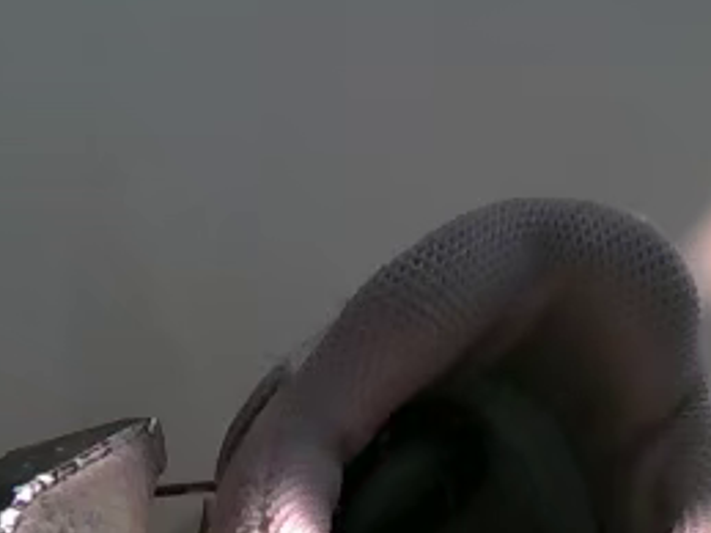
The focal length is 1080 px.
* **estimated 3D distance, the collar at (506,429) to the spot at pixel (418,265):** 0.024 m
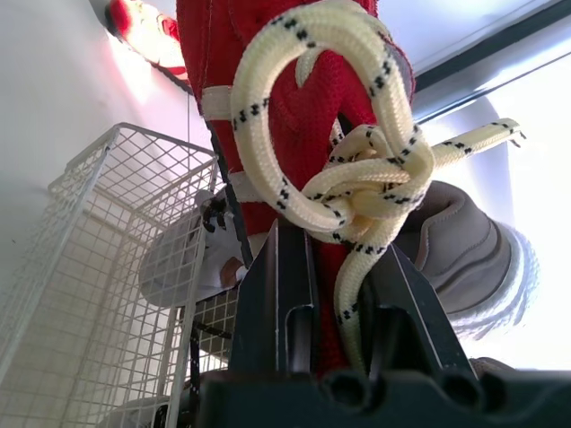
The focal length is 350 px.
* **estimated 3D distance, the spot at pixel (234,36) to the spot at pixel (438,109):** 0.848 m
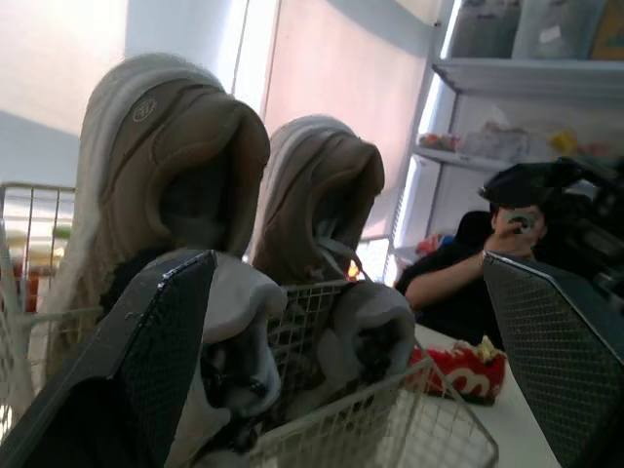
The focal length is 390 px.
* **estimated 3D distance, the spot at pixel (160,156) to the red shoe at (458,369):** 0.494 m
